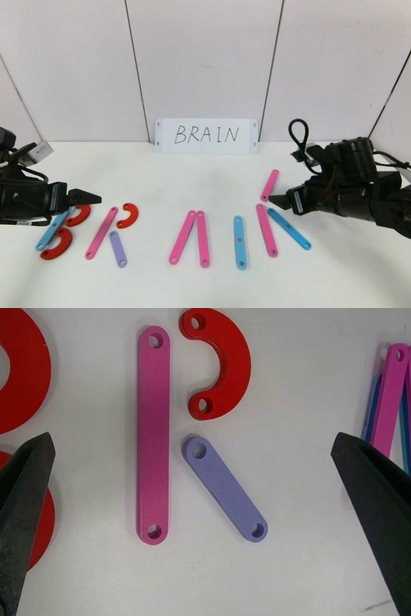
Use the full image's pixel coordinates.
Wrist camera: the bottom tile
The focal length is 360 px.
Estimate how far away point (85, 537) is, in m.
0.209
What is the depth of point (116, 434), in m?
0.212
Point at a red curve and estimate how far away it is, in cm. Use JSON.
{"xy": [237, 364], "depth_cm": 23.0}
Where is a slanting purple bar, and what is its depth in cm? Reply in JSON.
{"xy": [225, 489], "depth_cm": 23.4}
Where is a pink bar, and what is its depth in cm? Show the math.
Position in the image: (152, 434)
Edges: (152, 544), (153, 326)
Span in pixels = sqrt((153 - 152)**2 + (544 - 326)**2) = 218 px
True span ~ 13.0 cm
Distance = focal length * true span / span in pixels = 360 * 13.0 / 218 = 21.5 cm
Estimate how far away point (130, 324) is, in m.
0.211
